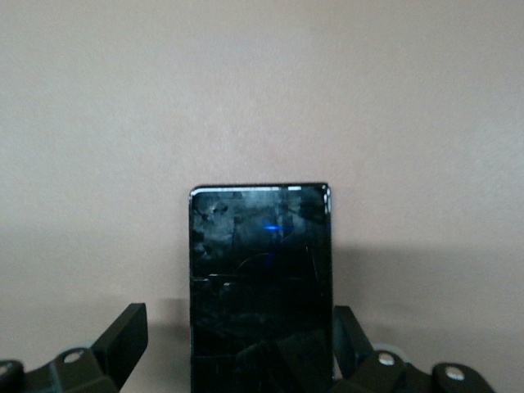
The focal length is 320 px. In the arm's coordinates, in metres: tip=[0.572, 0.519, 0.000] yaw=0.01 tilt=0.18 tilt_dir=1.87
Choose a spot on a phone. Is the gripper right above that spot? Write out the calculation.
Phone: at (260, 280)
Where the gripper would land: (243, 313)
Error right in the picture ≈ 0.009 m
Error up in the picture ≈ 0.018 m
Picture right, in the arm's axes = (cos(yaw), sin(yaw)) = (cos(0.01), sin(0.01)) = (1.000, 0.010)
Picture up, in the arm's axes = (-sin(yaw), cos(yaw)) = (-0.010, 1.000)
Move = error right × picture right + error up × picture up = 0.009 × (1.000, 0.010) + 0.018 × (-0.010, 1.000) = (0.009, 0.018) m
Goal = tip + move = (0.572, 0.519) + (0.009, 0.018) = (0.581, 0.537) m
Length of the move = √(0.009² + 0.018²) = 0.02012 m
Lined up (within 0.02 m)? 0.02012 ≥ 0.02, so no
